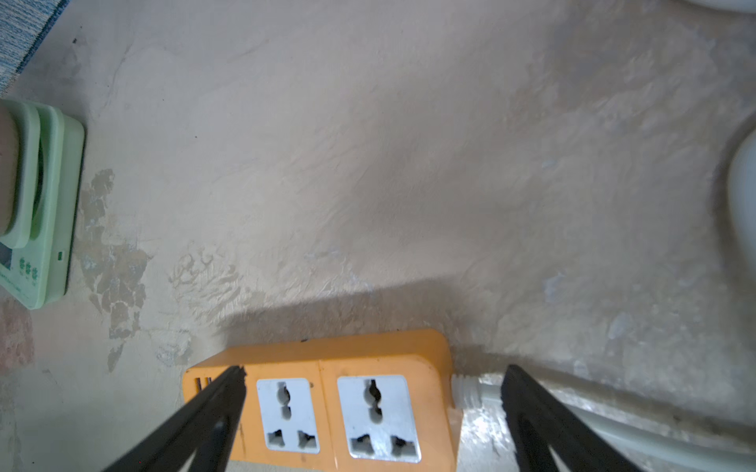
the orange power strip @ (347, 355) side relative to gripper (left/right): Left
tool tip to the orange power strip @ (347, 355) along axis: 0.026 meters
